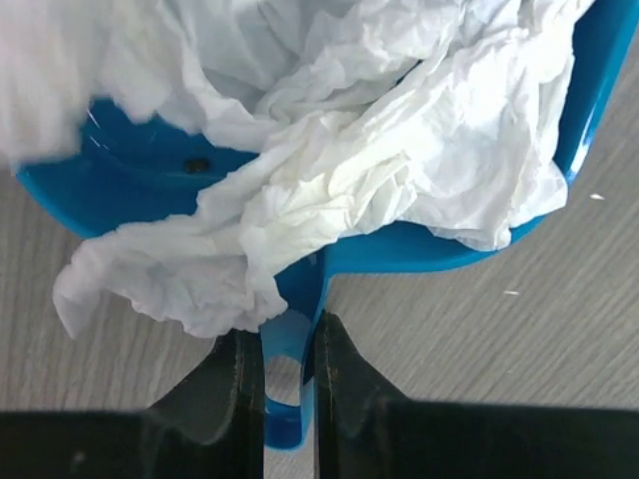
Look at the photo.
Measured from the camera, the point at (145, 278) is 103 mm away.
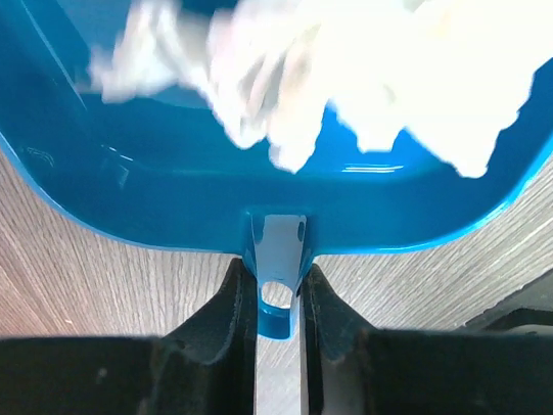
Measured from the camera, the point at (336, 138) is 111 mm away.
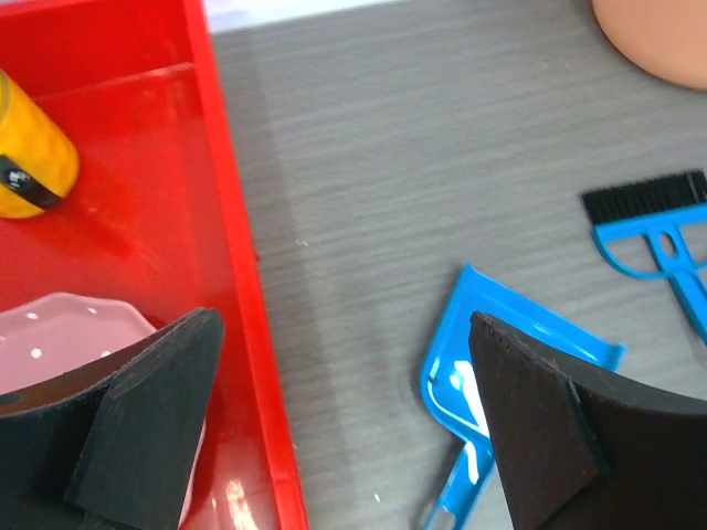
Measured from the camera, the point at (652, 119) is 371 mm away.
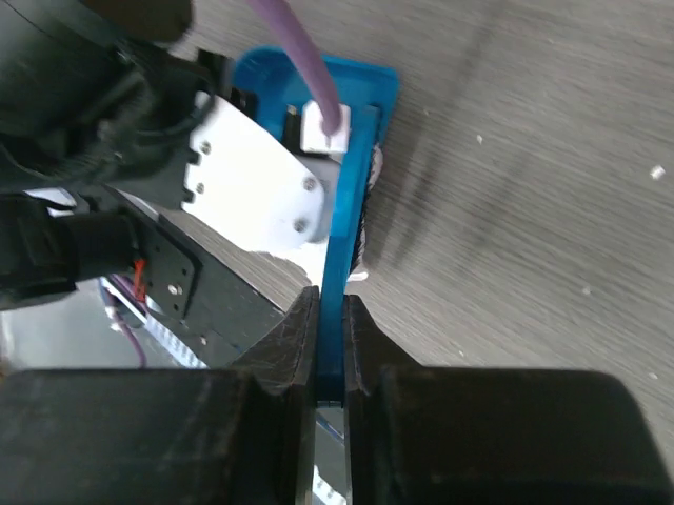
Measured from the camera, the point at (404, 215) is 249 mm away.
